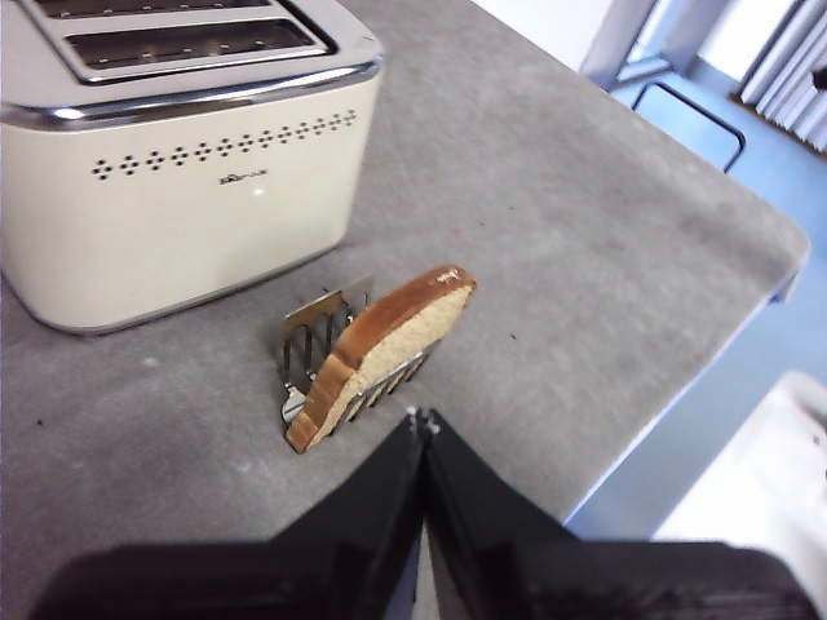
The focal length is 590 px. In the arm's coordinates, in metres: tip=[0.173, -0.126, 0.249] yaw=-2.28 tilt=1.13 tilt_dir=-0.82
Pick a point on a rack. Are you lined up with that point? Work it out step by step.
Rack: pixel (317, 339)
Going straight down, the gripper lands: below the image
Error right in the image: about -0.029 m
Error up in the image: about 0.221 m
Image right, in the arm's axes = (cos(yaw), sin(yaw)) = (cos(-2.28), sin(-2.28)) = (-0.651, -0.759)
Image up, in the arm's axes = (-sin(yaw), cos(yaw)) = (0.759, -0.651)
Move = error right * image right + error up * image up = -0.029 * (-0.651, -0.759) + 0.221 * (0.759, -0.651) = (0.187, -0.122) m
Target = tip + move = (0.173, -0.126) + (0.187, -0.122) = (0.360, -0.248) m
Length of the move = sqrt(0.187^2 + (-0.122)^2) = 0.223 m
Lined up (within 0.02 m)? 0.223 >= 0.02, so no
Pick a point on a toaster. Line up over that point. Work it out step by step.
Toaster: pixel (169, 181)
Going straight down, the gripper lands: below the image
Error right in the image: about -0.121 m
Error up in the image: about 0.211 m
Image right, in the arm's axes = (cos(yaw), sin(yaw)) = (cos(-2.28), sin(-2.28)) = (-0.651, -0.759)
Image up, in the arm's axes = (-sin(yaw), cos(yaw)) = (0.759, -0.651)
Move = error right * image right + error up * image up = -0.121 * (-0.651, -0.759) + 0.211 * (0.759, -0.651) = (0.239, -0.046) m
Target = tip + move = (0.173, -0.126) + (0.239, -0.046) = (0.412, -0.172) m
Length of the move = sqrt(0.239^2 + (-0.046)^2) = 0.243 m
Lined up to begin with (within 0.02 m)? 0.243 >= 0.02, so no
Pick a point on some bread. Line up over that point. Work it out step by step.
Bread: pixel (384, 346)
Going straight down, the gripper lands: below the image
Error right in the image: about 0.009 m
Error up in the image: about 0.134 m
Image right, in the arm's axes = (cos(yaw), sin(yaw)) = (cos(-2.28), sin(-2.28)) = (-0.651, -0.759)
Image up, in the arm's axes = (-sin(yaw), cos(yaw)) = (0.759, -0.651)
Move = error right * image right + error up * image up = 0.009 * (-0.651, -0.759) + 0.134 * (0.759, -0.651) = (0.096, -0.094) m
Target = tip + move = (0.173, -0.126) + (0.096, -0.094) = (0.269, -0.220) m
Length of the move = sqrt(0.096^2 + (-0.094)^2) = 0.134 m
Lined up to begin with (within 0.02 m)? 0.134 >= 0.02, so no
